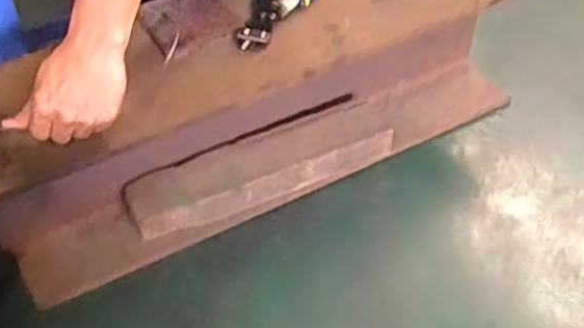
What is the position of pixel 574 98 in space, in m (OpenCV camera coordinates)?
(0.409, -0.092, 1.065)

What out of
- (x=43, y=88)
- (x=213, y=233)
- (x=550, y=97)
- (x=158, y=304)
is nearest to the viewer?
(x=43, y=88)

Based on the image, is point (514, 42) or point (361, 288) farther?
point (514, 42)

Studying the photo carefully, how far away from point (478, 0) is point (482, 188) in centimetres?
23.4

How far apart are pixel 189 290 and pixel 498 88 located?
0.559m

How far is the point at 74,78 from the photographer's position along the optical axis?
67.1 centimetres

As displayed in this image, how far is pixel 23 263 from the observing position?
833 mm

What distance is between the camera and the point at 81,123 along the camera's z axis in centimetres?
67.3

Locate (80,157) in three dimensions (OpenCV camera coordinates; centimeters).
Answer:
(-22.0, -0.6, 72.0)

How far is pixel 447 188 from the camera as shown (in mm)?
931

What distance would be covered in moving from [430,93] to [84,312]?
0.579 meters

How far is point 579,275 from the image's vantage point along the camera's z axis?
837 millimetres

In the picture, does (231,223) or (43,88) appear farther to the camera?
(231,223)

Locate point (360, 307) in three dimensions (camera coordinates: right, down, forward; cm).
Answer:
(7.8, 16.8, 80.4)

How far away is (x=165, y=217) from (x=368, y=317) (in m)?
0.270

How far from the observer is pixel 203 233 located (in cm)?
88.6

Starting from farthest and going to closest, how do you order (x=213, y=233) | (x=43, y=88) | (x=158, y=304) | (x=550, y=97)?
(x=550, y=97) > (x=213, y=233) > (x=158, y=304) > (x=43, y=88)

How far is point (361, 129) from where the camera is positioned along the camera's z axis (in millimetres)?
942

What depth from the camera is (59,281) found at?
842 millimetres

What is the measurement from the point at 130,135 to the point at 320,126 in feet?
1.018

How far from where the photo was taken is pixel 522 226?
2.912 feet

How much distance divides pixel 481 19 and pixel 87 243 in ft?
2.415
